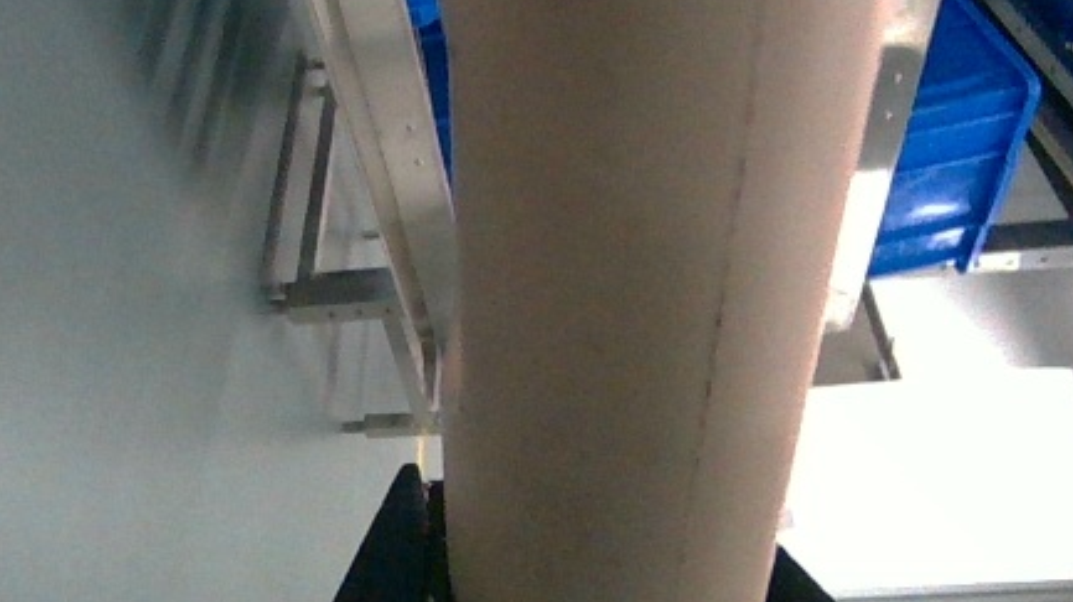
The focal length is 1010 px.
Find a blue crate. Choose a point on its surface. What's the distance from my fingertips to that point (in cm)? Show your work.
Where the fingertips would meet: at (532, 494), depth ≈ 10.0 cm
Blue crate: at (977, 102), depth ≈ 111.9 cm
Ahead = object depth − fingertip depth = 111.9 − 10.0 = 101.9 cm
Right of the fingertips ≈ 58.9 cm
Down from the fingertips ≈ -20.9 cm
Distance = √(ahead² + right² + down²) = √(101.9² + 58.9² + (-20.9)²) = 119.5 cm
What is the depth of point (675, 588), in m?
0.066
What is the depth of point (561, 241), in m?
0.062
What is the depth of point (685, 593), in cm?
6.6
